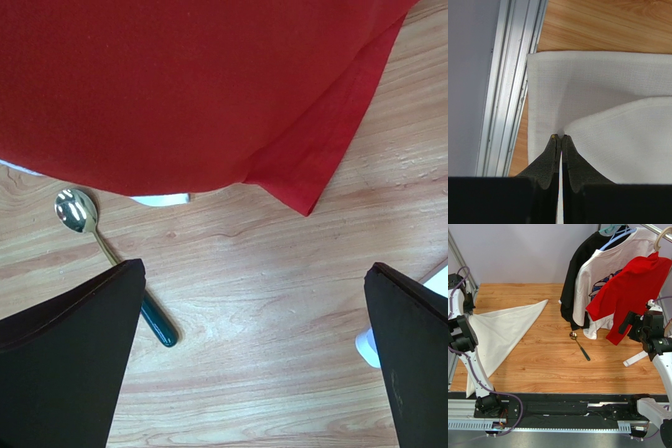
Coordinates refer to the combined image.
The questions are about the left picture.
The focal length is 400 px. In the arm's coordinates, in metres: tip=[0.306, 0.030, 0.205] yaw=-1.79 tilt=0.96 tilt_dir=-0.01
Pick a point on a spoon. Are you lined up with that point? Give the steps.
Spoon: pixel (77, 211)
Spot straight below the gripper: (322, 252)
Offset right in the image ≈ -0.233 m
Offset up in the image ≈ 0.039 m
Image right, in the arm's axes = (cos(yaw), sin(yaw)) = (cos(-1.79), sin(-1.79)) = (-0.217, -0.976)
Image up, in the arm's axes = (-sin(yaw), cos(yaw)) = (0.976, -0.217)
Move = offset right × image right + offset up × image up = -0.233 × (-0.217, -0.976) + 0.039 × (0.976, -0.217) = (0.089, 0.219) m
Goal = tip + move = (0.306, 0.030) + (0.089, 0.219) = (0.395, 0.249) m
Length of the move = √(0.089² + 0.219²) = 0.236 m
Lined up (within 0.02 m)? 0.236 ≥ 0.02, so no
